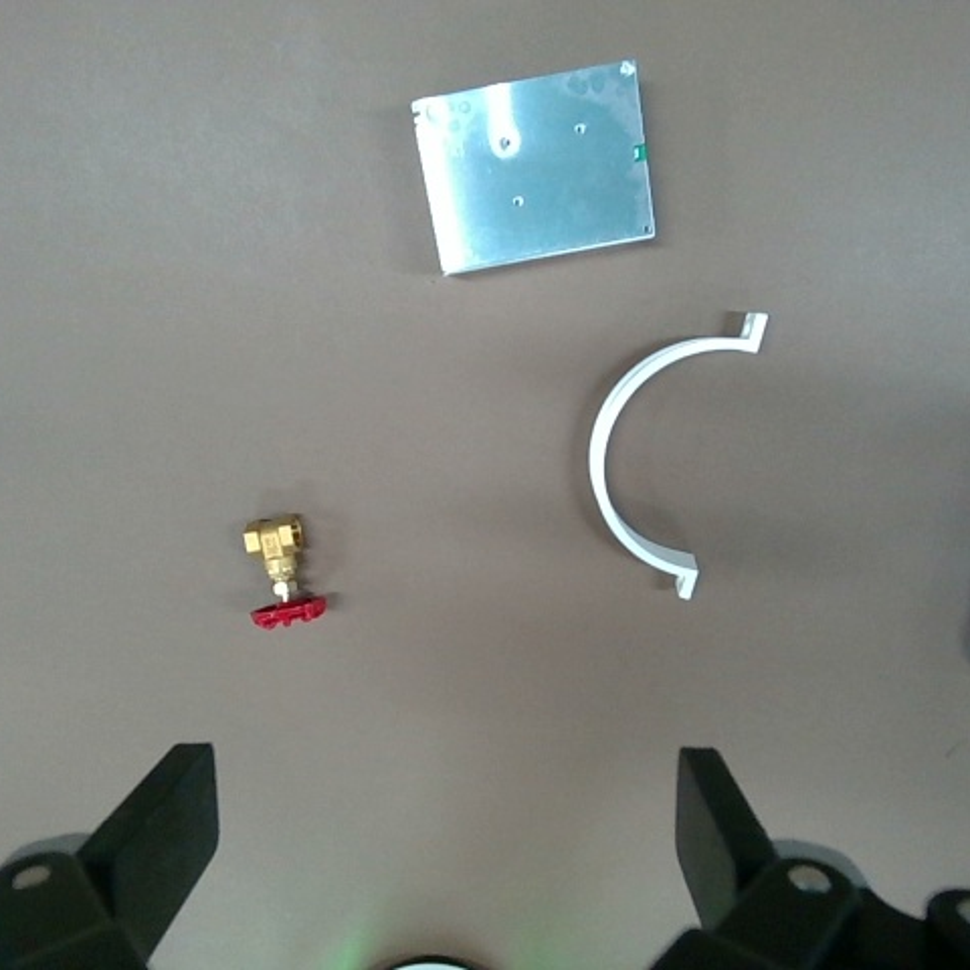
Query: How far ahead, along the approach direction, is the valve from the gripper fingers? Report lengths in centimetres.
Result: 37.7
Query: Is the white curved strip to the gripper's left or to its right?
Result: right
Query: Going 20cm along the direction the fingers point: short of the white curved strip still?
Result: Yes.
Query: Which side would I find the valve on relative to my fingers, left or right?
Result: left
